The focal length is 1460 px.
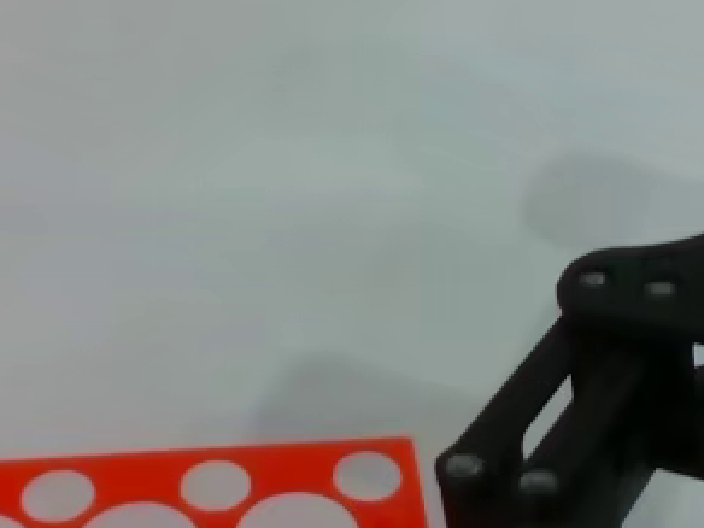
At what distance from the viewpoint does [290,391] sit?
45.3cm

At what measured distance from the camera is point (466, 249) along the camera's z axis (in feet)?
1.67

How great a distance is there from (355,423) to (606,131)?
188 mm

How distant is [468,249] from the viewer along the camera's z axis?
0.51 meters

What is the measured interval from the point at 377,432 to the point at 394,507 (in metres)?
0.10

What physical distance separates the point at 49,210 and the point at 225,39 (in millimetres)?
130

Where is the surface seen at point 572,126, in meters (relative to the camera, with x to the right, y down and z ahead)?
(0.086, -0.054, 0.572)

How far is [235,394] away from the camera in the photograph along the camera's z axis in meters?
0.45

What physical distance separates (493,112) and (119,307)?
0.18 meters

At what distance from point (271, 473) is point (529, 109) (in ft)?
0.88

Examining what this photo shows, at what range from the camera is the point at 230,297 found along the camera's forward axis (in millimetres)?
487

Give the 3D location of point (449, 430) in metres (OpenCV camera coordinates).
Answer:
(0.030, 0.050, 0.442)

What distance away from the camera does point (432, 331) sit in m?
0.48

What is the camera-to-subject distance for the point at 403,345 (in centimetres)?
47.1

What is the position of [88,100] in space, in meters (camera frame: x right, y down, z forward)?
(-0.102, -0.063, 0.574)

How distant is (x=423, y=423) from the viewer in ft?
1.46

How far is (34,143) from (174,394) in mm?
144

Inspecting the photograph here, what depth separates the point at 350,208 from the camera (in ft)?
1.73
